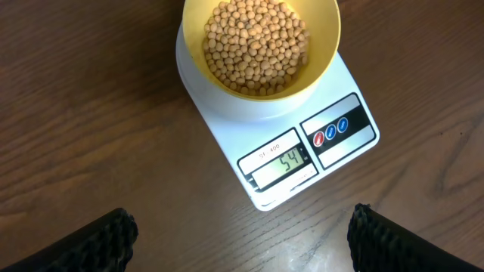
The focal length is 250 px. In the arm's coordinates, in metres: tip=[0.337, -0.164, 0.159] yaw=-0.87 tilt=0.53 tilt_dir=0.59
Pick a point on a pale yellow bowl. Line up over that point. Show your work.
Pale yellow bowl: at (260, 52)
Spot straight below the gripper: (232, 180)
Gap right in the picture: about 0.022 m
Gap up in the picture: about 0.116 m
Picture right, in the arm's axes = (cos(yaw), sin(yaw)) = (cos(-0.87), sin(-0.87)) = (0.645, -0.764)
Picture up, in the arm's axes = (-sin(yaw), cos(yaw)) = (0.764, 0.645)
Move = gap right * picture right + gap up * picture up = 0.022 * (0.645, -0.764) + 0.116 * (0.764, 0.645) = (0.103, 0.058) m
New position = tip + move = (0.337, -0.164) + (0.103, 0.058) = (0.440, -0.106) m
Distance to move = sqrt(0.103^2 + 0.058^2) = 0.118 m
Lined up already (within 0.02 m)? 0.118 >= 0.02, so no
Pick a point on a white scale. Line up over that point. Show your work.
White scale: at (332, 98)
Spot straight below the gripper: (232, 180)
Gap right in the picture: about 0.099 m
Gap up in the picture: about 0.085 m
Picture right, in the arm's axes = (cos(yaw), sin(yaw)) = (cos(-0.87), sin(-0.87)) = (0.645, -0.764)
Picture up, in the arm's axes = (-sin(yaw), cos(yaw)) = (0.764, 0.645)
Move = gap right * picture right + gap up * picture up = 0.099 * (0.645, -0.764) + 0.085 * (0.764, 0.645) = (0.129, -0.021) m
New position = tip + move = (0.337, -0.164) + (0.129, -0.021) = (0.466, -0.185) m
Distance to move = sqrt(0.129^2 + (-0.021)^2) = 0.131 m
Lined up already (within 0.02 m)? 0.131 >= 0.02, so no
